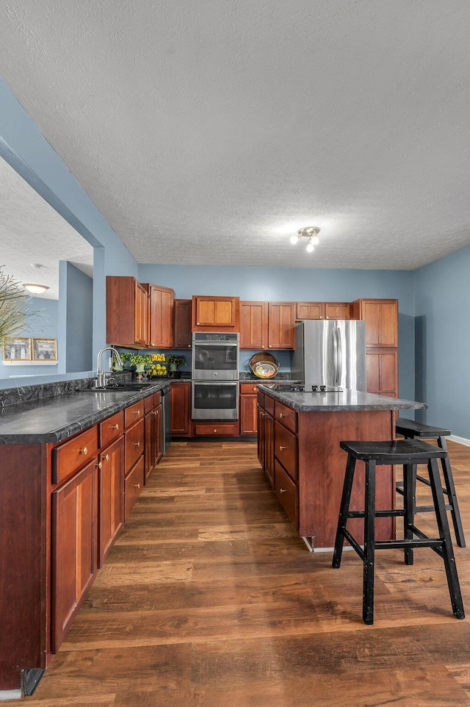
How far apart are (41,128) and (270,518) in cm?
312

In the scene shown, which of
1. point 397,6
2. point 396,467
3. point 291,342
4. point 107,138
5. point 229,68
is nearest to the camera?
point 397,6

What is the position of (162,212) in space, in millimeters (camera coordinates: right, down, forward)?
(-752, -1470, 3502)

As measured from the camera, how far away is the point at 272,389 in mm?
2928

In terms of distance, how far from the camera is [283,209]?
11.2 feet

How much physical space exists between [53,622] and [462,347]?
530 cm

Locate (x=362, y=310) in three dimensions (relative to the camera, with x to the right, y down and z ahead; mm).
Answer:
(1972, -665, 5211)

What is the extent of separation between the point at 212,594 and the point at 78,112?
285 cm

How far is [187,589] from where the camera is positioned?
1.71 meters

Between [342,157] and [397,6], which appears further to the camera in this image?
[342,157]

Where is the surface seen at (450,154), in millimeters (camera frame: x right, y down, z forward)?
(1613, -1487, 2520)

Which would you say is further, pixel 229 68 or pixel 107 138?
pixel 107 138

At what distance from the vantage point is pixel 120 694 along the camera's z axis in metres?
1.17

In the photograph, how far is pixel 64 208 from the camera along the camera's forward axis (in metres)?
2.62

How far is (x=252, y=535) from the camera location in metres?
2.25

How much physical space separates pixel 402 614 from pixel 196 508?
1.54 meters

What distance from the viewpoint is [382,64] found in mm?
1736

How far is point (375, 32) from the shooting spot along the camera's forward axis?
1570 mm

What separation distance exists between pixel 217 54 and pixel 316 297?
4319 millimetres

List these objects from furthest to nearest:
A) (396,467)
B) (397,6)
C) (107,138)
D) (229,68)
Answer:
(396,467)
(107,138)
(229,68)
(397,6)

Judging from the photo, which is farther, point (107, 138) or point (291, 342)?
point (291, 342)

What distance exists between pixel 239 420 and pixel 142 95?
3.98 meters

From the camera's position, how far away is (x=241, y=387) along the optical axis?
5020 mm
